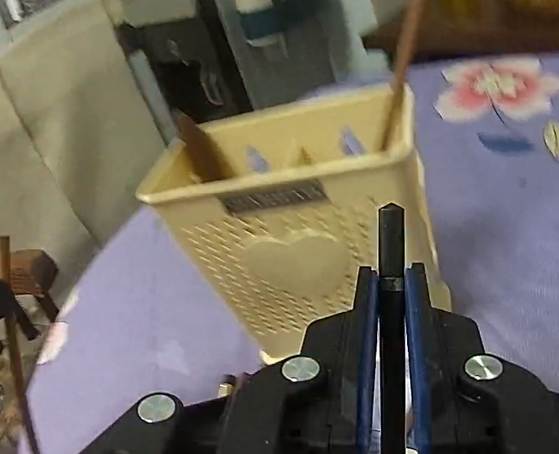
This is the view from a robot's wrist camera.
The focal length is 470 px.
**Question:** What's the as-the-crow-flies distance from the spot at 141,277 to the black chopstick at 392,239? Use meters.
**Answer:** 0.389 m

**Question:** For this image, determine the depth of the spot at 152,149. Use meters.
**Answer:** 1.163 m

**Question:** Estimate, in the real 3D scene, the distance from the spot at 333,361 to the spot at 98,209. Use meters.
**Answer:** 1.121 m

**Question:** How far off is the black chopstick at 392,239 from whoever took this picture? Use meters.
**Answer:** 0.123 m

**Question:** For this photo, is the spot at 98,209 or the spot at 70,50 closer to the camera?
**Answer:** the spot at 70,50

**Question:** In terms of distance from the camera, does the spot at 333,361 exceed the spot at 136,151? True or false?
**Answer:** false

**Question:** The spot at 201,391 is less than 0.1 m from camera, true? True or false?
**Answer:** false

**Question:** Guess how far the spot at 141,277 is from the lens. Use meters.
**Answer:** 0.468 m

